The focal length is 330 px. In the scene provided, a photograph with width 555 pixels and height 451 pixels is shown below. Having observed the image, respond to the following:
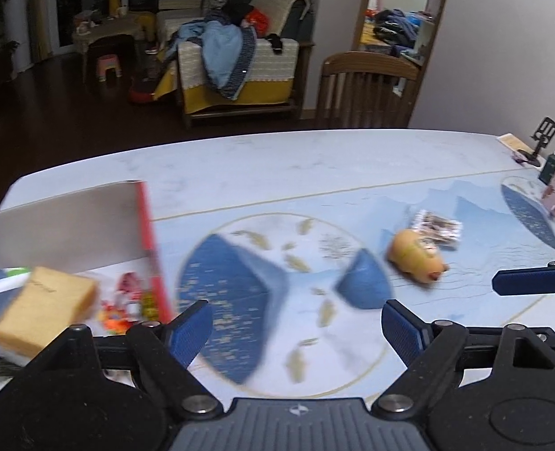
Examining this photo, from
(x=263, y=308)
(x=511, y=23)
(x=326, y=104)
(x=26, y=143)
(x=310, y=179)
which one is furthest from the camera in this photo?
(x=26, y=143)

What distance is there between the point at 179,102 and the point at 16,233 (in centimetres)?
181.4

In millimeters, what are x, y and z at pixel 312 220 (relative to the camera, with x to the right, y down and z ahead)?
(47, -7, 454)

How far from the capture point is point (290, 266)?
0.394 m

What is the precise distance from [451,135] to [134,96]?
2.221m

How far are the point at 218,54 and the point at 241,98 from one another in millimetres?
354

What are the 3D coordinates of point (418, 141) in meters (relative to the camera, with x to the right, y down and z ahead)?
(0.308, -0.186, 0.673)

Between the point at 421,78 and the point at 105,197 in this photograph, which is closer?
the point at 105,197

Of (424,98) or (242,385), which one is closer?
(242,385)

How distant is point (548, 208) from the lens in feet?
1.800

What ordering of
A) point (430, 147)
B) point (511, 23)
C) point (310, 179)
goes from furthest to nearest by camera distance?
point (511, 23)
point (430, 147)
point (310, 179)

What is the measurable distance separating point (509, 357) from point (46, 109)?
10.186 feet

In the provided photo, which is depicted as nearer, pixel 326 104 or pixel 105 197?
pixel 105 197

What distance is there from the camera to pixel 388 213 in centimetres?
48.1

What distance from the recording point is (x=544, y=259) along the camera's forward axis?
44.1 centimetres

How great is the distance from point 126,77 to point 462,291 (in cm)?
321.5

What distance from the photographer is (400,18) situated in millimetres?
3041

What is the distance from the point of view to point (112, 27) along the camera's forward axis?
2618 millimetres

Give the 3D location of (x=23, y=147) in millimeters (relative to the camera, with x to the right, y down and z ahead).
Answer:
(-1782, -538, 1794)

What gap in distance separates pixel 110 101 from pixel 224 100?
1.122 m

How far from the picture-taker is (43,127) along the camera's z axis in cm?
199.9

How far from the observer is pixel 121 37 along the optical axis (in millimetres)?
2560

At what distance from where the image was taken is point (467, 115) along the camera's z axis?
1017mm
